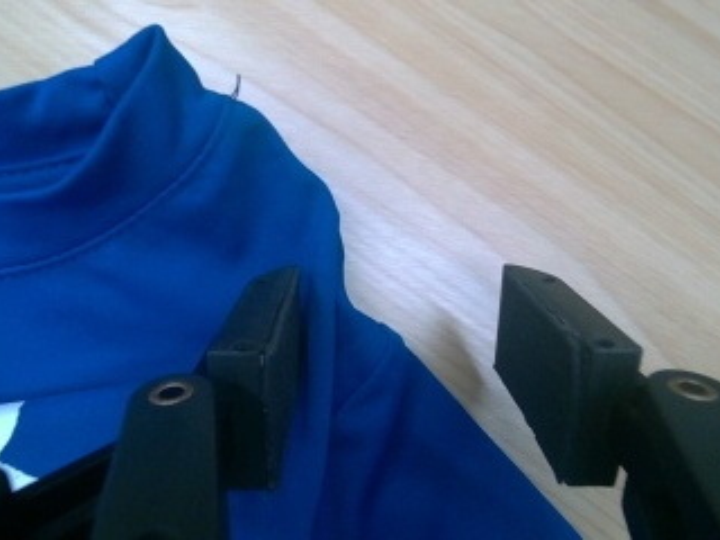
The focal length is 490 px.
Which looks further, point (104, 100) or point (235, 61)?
point (235, 61)

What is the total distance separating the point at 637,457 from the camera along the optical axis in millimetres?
63

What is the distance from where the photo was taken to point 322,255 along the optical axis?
0.104 m

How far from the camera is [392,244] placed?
123 mm

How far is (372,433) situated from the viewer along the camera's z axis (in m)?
0.092

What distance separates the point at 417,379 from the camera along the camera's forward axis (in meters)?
0.101

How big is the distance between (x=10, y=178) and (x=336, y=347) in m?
0.072

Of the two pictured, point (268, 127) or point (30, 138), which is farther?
point (268, 127)

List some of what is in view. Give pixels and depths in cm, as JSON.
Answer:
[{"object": "collar", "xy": [104, 124], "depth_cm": 9.8}, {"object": "blue fabric", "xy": [50, 259], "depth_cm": 9.2}]

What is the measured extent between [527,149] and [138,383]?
0.114 m

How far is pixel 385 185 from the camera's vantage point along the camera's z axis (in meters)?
0.127

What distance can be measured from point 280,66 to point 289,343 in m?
0.086

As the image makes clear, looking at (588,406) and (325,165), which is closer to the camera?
(588,406)

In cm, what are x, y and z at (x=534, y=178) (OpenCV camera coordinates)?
(4.8, -2.5, 13.5)

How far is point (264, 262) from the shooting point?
0.323ft

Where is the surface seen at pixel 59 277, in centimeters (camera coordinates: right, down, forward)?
(-5.7, 0.1, 9.1)

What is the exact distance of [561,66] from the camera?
0.149m
